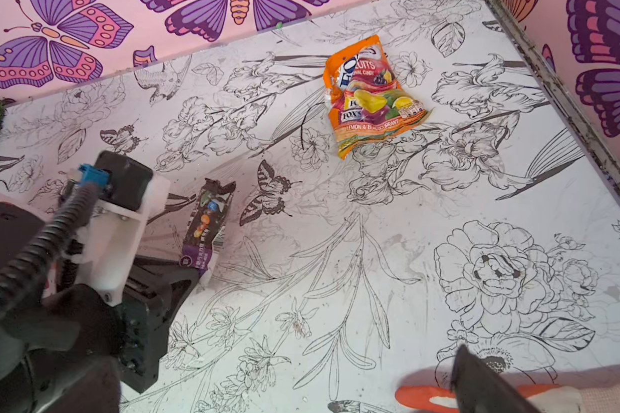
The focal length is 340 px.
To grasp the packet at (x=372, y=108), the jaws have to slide right.
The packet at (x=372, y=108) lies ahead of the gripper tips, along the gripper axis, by 13.7 inches.
